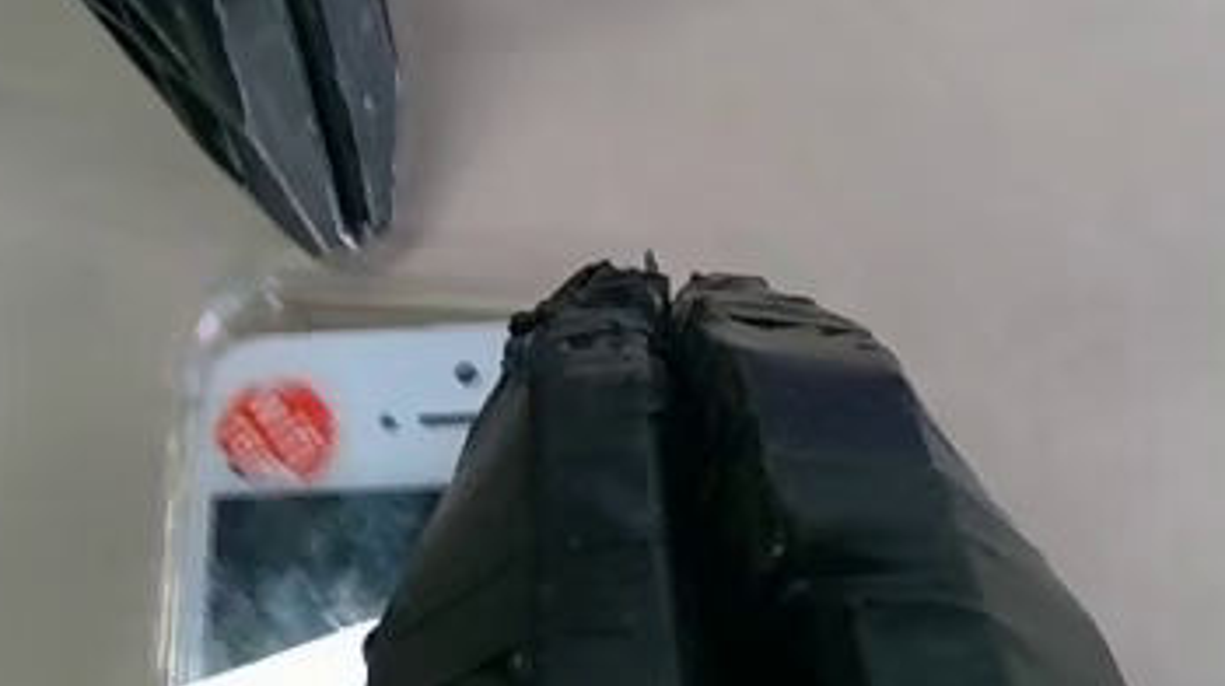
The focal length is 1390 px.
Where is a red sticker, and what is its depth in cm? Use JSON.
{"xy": [274, 432], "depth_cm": 13.8}
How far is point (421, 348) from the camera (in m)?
0.139
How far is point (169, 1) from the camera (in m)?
0.128
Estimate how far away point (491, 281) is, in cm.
15.0
